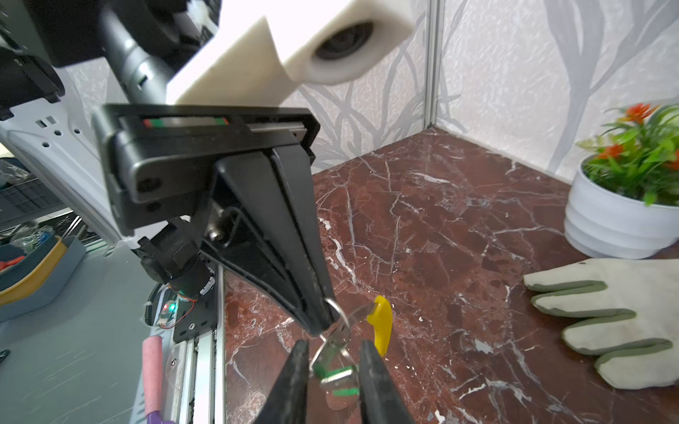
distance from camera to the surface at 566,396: 10 inches.
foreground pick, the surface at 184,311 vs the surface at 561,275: The surface at 561,275.
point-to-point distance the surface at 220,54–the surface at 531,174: 26 inches.
